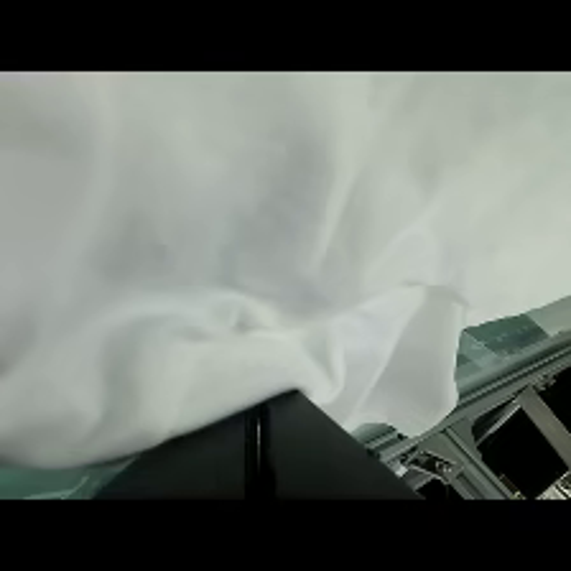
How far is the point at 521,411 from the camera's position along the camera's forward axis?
56.5cm

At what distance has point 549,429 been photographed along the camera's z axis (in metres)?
0.557
